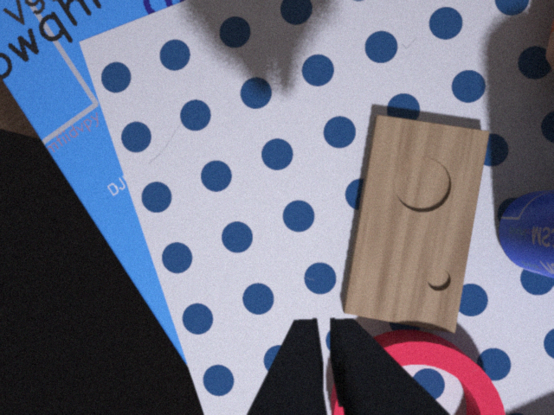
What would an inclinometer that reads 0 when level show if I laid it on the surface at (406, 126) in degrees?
0

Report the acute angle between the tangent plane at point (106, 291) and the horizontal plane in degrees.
90

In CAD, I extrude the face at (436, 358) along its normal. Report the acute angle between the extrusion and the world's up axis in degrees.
0

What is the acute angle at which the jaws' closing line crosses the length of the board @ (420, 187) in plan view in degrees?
79

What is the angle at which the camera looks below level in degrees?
86

